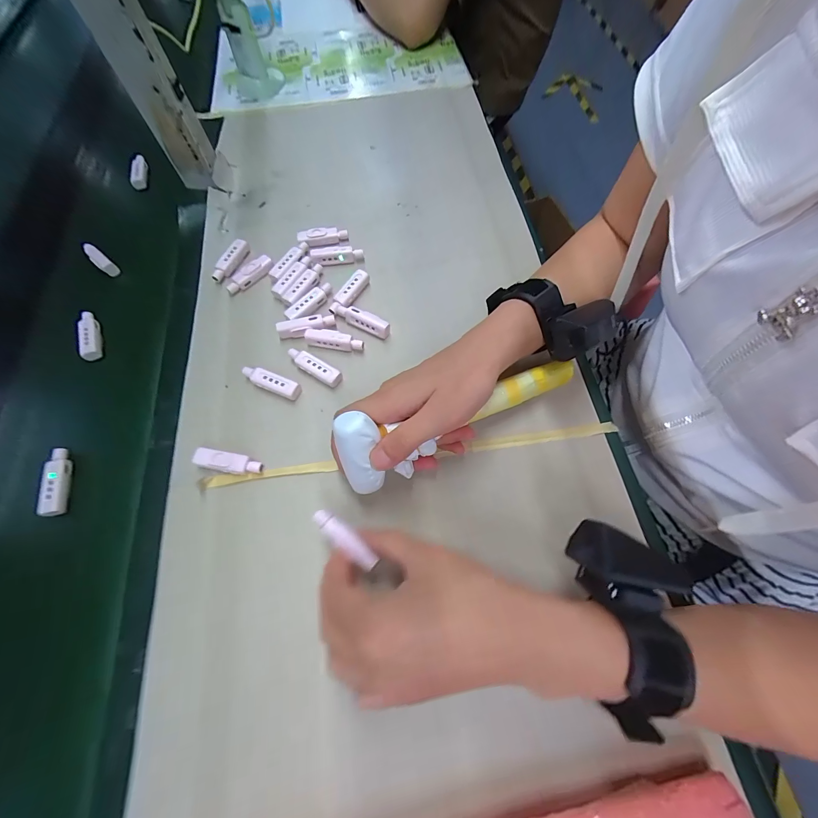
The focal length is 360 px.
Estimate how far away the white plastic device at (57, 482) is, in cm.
30.5
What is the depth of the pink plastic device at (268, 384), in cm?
33.0
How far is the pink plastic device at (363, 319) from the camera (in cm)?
35.2
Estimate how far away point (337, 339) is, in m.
0.34
